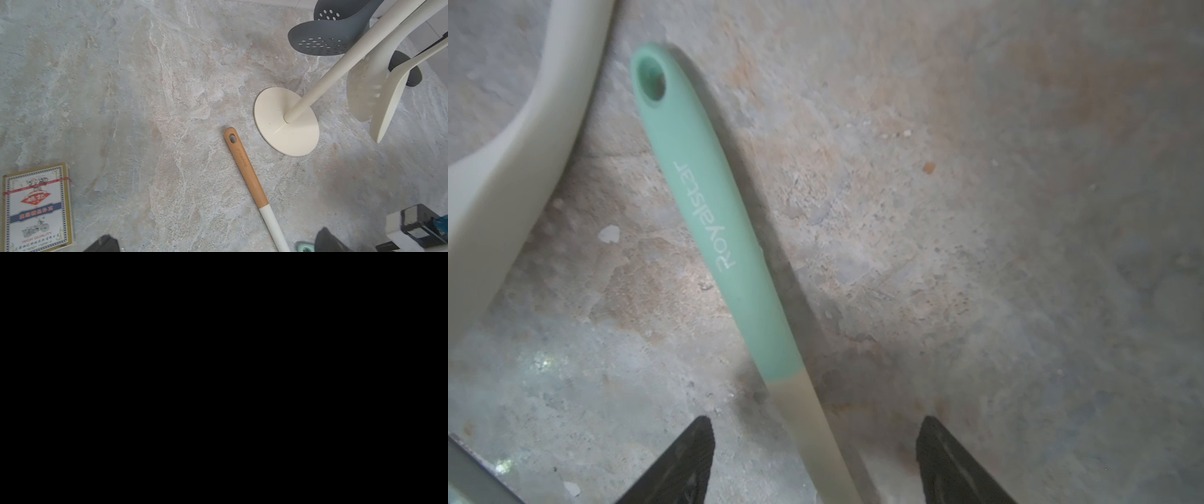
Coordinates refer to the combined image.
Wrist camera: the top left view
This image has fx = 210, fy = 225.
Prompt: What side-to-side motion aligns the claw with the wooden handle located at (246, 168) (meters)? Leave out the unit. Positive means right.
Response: 0.041

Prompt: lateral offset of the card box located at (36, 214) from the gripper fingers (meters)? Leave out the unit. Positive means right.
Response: -0.194

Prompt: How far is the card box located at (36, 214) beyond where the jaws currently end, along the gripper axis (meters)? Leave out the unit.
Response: 0.097

